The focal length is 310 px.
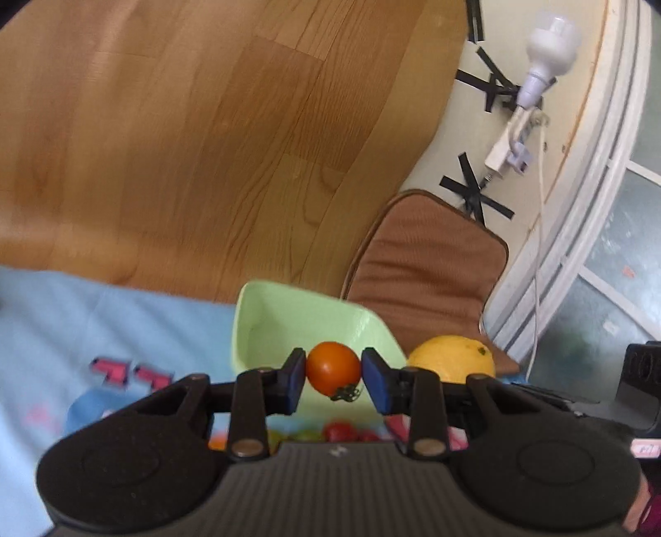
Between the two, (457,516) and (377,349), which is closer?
(457,516)

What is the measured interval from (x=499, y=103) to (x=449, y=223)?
243mm

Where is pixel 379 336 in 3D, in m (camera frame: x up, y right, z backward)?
(-0.063, 0.050, -0.365)

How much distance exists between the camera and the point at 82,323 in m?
0.223

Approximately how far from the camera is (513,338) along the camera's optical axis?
665 mm

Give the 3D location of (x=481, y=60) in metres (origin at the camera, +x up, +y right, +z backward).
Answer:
(0.364, 0.234, -0.364)

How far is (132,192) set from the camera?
11.82 inches

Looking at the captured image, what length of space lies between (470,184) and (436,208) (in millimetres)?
92

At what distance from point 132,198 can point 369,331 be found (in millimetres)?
341

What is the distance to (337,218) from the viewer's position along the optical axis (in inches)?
17.07

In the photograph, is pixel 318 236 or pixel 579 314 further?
pixel 579 314

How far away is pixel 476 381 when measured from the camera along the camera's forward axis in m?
0.092

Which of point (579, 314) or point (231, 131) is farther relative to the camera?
point (579, 314)

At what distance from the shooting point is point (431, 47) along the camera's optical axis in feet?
1.040

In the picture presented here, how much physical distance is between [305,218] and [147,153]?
0.745ft

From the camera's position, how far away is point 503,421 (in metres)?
0.063

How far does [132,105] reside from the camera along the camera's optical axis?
24.2cm
